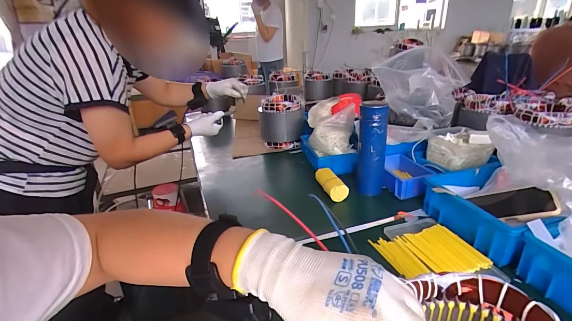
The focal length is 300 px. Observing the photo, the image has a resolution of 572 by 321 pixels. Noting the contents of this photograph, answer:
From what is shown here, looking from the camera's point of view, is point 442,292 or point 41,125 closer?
point 442,292

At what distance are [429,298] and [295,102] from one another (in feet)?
2.656

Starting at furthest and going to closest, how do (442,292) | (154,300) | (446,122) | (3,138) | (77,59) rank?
(154,300) > (446,122) > (3,138) > (77,59) > (442,292)

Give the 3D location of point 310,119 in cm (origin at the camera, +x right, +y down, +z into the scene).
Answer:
(8.1, -13.6, 101.7)

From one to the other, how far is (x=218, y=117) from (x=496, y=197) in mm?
738

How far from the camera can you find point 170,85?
1.029 m

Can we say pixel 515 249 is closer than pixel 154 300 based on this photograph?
Yes

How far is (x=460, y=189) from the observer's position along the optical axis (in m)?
0.681

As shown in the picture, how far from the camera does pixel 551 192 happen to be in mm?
519

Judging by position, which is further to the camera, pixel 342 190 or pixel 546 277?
pixel 342 190

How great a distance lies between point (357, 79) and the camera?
5.198ft

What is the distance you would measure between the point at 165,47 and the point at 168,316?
3.502ft

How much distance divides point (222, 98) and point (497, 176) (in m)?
0.780

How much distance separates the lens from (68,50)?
619mm

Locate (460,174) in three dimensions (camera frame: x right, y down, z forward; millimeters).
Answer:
(392, 31, 680)

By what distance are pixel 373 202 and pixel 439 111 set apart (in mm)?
330

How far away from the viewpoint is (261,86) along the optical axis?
157.1cm

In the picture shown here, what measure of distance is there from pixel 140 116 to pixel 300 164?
0.609 m

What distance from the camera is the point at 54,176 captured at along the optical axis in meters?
0.767

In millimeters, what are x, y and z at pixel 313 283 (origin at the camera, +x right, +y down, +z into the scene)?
(20, 89, 218)

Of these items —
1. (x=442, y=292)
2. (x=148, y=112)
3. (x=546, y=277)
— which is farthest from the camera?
(x=148, y=112)

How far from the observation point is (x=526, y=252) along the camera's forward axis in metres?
0.476

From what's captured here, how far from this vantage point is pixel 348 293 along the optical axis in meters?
0.207
